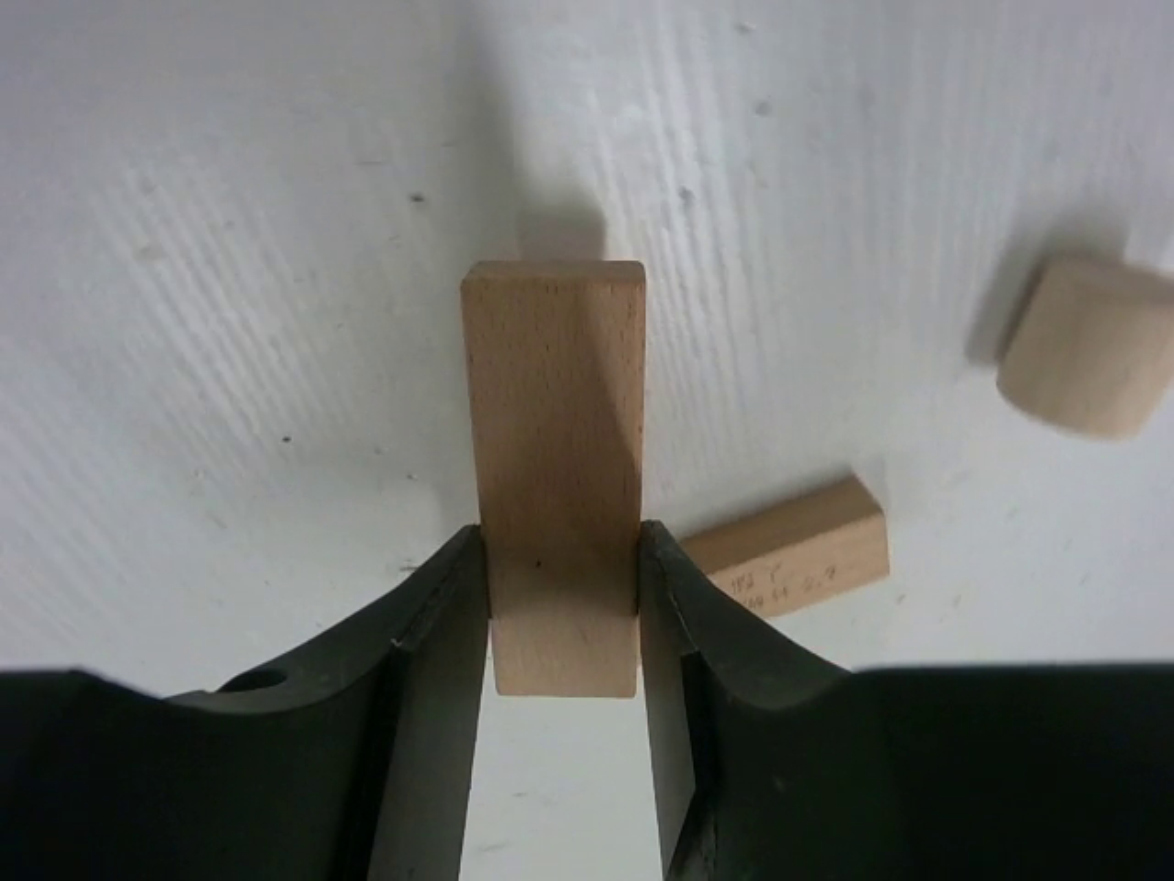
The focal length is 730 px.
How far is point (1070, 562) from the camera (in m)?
0.22
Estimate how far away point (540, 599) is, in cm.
14.2
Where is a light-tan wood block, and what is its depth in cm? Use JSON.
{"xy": [553, 329], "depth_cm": 11.6}
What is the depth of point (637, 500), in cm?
13.3
